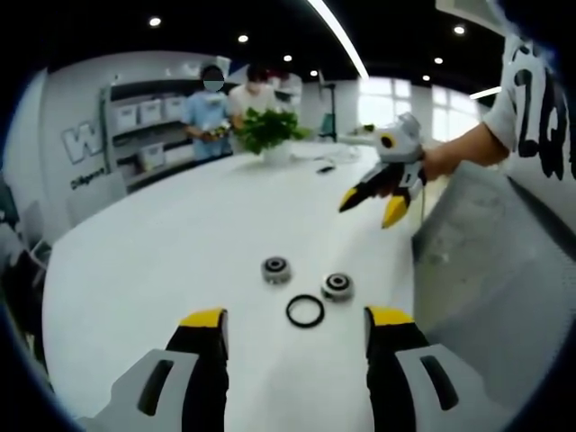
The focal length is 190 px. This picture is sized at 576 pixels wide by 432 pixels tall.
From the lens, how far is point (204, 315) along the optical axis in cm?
8.9

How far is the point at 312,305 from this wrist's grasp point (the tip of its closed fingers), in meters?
0.112

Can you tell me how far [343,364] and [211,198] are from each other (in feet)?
1.835

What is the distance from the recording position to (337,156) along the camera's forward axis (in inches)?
42.87

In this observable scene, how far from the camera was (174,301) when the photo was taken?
216mm

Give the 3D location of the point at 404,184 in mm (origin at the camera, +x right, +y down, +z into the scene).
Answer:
(161, -53, 241)

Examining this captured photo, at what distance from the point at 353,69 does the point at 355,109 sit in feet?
3.861

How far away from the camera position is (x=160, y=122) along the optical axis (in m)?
1.513

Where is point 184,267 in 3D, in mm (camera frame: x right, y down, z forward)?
(-184, 77, 279)

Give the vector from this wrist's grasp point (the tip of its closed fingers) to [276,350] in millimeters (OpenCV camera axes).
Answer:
(-21, 74, 49)

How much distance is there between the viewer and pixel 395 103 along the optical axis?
3.522m

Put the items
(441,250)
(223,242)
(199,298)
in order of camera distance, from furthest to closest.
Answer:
(223,242)
(441,250)
(199,298)

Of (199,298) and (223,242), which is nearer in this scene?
(199,298)

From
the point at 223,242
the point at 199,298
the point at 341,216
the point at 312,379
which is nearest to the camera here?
the point at 312,379

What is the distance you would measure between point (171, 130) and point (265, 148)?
87.65 inches

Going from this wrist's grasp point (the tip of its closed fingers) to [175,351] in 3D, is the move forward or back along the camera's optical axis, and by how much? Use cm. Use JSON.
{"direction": "back", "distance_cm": 6.1}

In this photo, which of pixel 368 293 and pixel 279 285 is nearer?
pixel 368 293

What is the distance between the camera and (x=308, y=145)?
1.642 m

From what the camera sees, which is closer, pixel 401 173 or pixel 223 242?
pixel 401 173

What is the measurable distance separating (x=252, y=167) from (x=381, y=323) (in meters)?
0.925

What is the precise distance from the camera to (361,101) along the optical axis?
3.842 m

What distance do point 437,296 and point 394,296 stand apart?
7.7cm

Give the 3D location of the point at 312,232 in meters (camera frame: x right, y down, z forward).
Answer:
(0.037, 0.021, 0.364)

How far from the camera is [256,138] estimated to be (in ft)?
2.704

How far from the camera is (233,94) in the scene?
1.444 metres

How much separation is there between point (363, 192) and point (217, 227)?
0.998 ft

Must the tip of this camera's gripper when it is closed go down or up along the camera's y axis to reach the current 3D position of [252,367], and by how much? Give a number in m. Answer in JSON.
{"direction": "down", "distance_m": 0.085}
